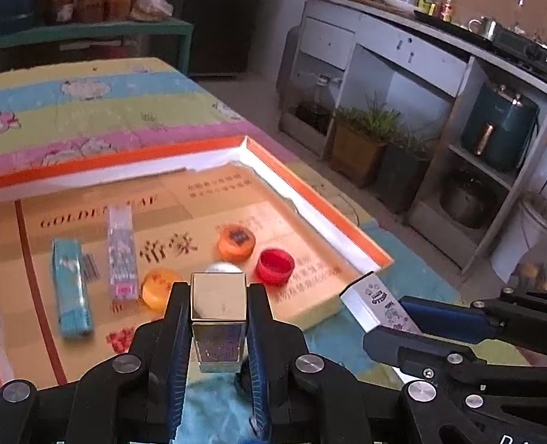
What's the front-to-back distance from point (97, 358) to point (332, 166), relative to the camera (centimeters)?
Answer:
It's 139.9 cm deeper.
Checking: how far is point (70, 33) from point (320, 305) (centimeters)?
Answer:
roughly 111.8 cm
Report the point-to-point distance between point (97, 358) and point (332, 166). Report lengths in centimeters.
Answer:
It comes to 148.4 cm.
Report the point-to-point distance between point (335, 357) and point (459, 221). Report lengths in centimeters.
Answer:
Around 123.1 cm.
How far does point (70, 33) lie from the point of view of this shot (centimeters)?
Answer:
Depth: 88.9 cm.
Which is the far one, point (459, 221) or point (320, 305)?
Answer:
Point (459, 221) is the more distant one.
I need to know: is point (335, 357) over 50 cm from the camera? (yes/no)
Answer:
No.
